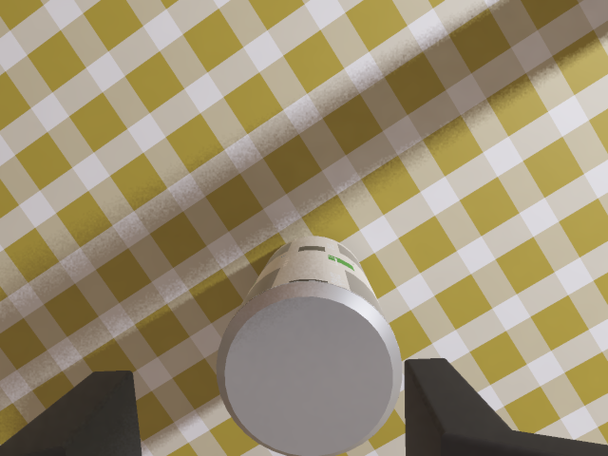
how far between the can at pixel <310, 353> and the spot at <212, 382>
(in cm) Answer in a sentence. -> The direct distance between the can at pixel <310, 353> and the spot at <212, 382> works out to 16.0 centimetres.
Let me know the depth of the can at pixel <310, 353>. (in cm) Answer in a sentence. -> The can at pixel <310, 353> sits 13.6 centimetres from the camera.
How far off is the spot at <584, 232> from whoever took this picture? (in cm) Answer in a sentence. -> The spot at <584, 232> sits 24.7 centimetres from the camera.
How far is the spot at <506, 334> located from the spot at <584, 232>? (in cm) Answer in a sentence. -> The spot at <506, 334> and the spot at <584, 232> sit about 8.0 centimetres from each other.
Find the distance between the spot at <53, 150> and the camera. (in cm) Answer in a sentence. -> The estimated depth of the spot at <53, 150> from the camera is 25.4 centimetres.
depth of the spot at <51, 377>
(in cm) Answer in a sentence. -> The camera is separated from the spot at <51, 377> by 27.3 centimetres.
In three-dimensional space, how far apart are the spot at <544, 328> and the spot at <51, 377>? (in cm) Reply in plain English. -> Straight-line distance, the spot at <544, 328> to the spot at <51, 377>: 33.0 centimetres.
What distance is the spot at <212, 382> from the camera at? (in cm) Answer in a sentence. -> The spot at <212, 382> has a depth from the camera of 26.9 centimetres.
